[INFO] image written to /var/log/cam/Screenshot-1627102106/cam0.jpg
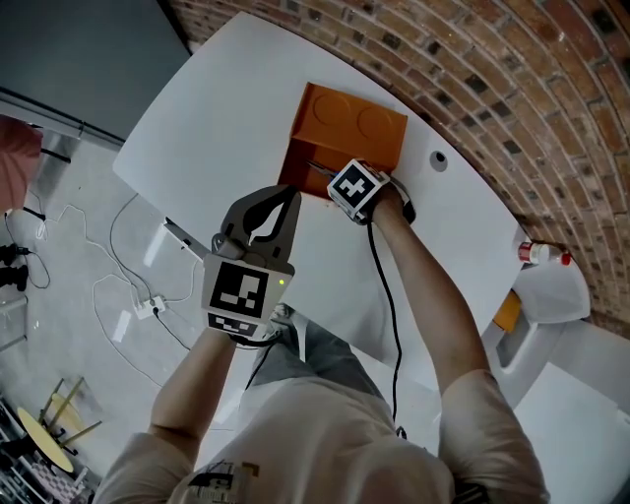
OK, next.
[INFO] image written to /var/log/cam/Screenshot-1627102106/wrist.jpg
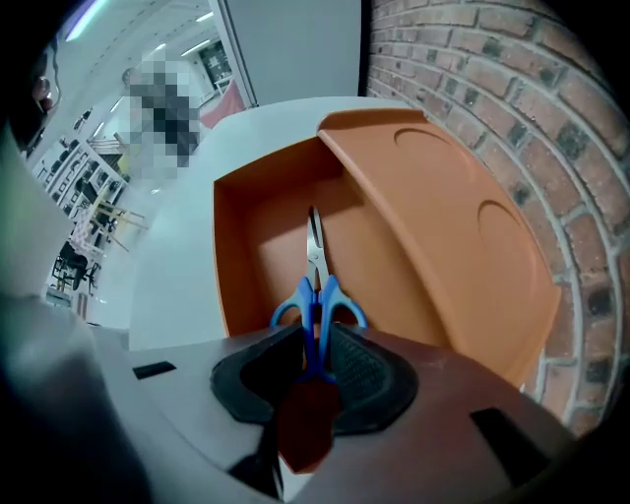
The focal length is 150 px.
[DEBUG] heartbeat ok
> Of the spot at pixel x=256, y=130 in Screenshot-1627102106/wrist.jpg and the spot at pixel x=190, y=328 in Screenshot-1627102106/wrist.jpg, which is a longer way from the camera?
The spot at pixel x=256, y=130 in Screenshot-1627102106/wrist.jpg.
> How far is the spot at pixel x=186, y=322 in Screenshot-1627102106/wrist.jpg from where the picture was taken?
15.1 centimetres.
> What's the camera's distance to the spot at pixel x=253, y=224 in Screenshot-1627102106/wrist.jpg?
18.1 centimetres.
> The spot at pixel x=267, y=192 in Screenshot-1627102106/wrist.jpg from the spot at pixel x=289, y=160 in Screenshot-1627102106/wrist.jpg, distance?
5.1 centimetres.
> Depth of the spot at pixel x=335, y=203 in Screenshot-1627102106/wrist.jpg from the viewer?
17.5 centimetres.
